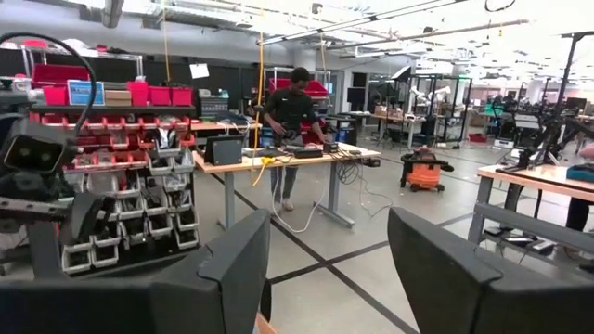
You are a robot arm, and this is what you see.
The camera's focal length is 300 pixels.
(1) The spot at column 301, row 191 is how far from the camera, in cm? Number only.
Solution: 415.6
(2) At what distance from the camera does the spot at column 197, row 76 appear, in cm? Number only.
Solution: 488.5
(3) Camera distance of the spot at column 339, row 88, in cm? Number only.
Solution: 618.5
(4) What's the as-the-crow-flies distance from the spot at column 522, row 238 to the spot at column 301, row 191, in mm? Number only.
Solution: 2530
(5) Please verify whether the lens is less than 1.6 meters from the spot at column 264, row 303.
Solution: Yes
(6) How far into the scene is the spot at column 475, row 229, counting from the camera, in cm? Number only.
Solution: 252.5
